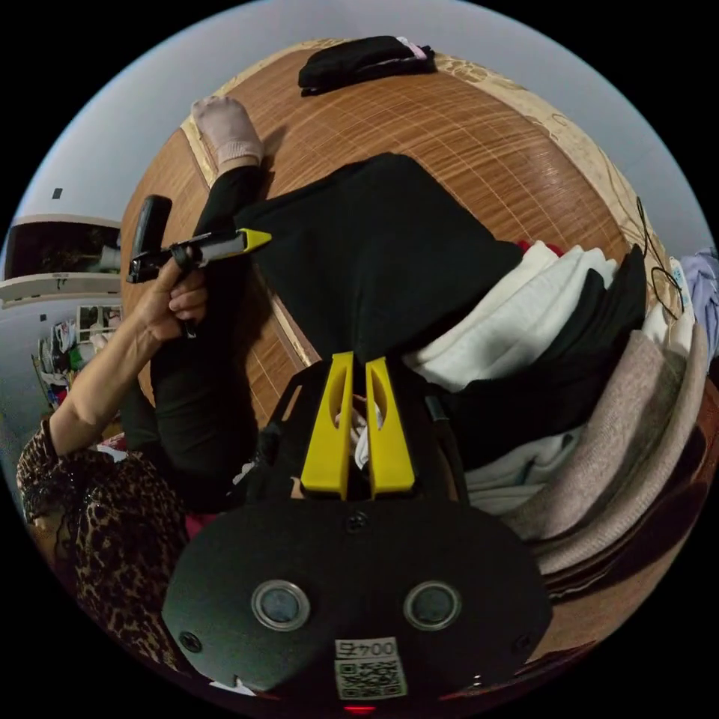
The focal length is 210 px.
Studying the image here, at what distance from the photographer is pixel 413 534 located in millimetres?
44

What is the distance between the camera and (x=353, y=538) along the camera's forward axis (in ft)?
0.144
